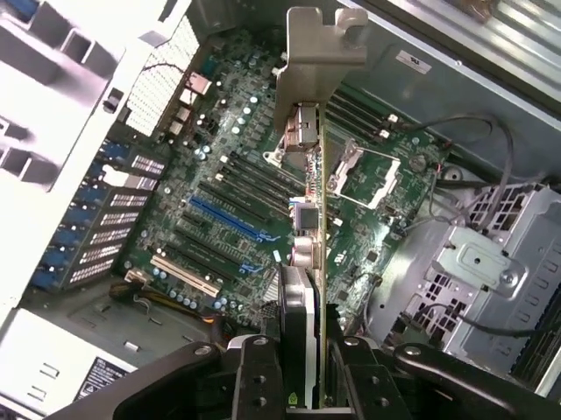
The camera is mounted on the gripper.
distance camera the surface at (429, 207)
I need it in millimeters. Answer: roughly 397 millimeters
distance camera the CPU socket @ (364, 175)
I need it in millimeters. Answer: roughly 412 millimeters
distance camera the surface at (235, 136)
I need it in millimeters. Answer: roughly 407 millimeters
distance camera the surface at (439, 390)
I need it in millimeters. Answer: roughly 92 millimeters
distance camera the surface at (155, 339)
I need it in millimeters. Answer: roughly 324 millimeters
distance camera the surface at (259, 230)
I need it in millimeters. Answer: roughly 410 millimeters
